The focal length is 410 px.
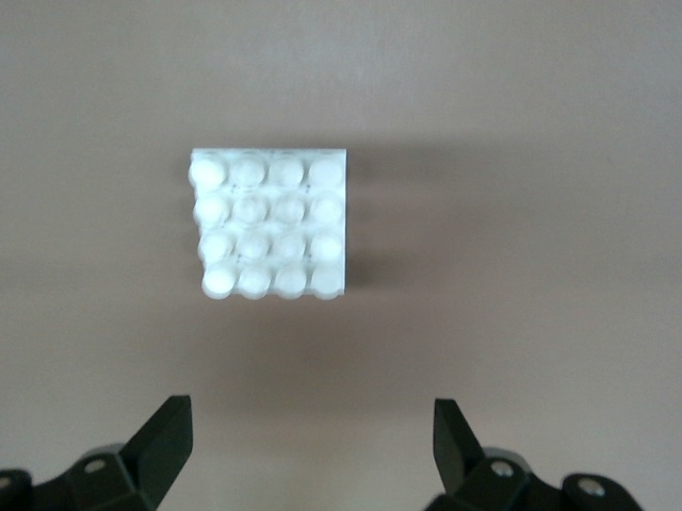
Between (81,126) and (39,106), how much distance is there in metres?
0.033

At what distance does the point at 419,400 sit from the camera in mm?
420

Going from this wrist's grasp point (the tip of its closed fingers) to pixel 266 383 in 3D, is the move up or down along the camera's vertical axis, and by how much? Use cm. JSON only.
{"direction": "down", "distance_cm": 6.7}

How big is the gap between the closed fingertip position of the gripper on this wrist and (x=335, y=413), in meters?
0.279

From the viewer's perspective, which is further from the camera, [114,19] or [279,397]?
[279,397]

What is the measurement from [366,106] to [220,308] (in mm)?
221

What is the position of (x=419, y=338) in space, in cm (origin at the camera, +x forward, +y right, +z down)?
(39.5, 7.2, 7.8)

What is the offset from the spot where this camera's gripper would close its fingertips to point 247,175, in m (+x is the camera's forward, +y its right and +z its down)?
(0.134, -0.058, -0.119)

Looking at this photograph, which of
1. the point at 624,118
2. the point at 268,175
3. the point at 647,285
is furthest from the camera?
the point at 647,285

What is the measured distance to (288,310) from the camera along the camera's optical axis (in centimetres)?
38.4

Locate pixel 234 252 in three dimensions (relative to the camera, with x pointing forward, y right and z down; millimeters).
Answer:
(313, -82, -3)

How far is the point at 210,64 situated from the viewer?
0.314 metres

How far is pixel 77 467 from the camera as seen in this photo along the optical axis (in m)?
0.110

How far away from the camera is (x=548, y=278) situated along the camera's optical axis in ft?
1.232

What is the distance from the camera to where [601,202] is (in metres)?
0.352

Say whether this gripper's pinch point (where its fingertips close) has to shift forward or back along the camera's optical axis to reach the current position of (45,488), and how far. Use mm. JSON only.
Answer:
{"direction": "back", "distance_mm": 59}

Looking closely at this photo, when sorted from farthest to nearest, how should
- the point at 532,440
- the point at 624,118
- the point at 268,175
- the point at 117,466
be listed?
the point at 532,440, the point at 624,118, the point at 268,175, the point at 117,466

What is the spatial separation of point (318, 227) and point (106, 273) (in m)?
0.209

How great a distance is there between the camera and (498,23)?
1.004 ft

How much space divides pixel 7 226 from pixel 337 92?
12.07 inches

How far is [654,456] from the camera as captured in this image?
0.447 metres

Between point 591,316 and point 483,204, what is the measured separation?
0.159 metres

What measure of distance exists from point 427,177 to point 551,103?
11.1 cm

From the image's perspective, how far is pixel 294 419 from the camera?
0.427 m

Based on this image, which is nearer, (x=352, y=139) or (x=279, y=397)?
(x=352, y=139)

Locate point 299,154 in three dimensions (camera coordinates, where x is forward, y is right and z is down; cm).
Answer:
(30.4, -3.2, -7.5)

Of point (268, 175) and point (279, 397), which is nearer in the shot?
point (268, 175)
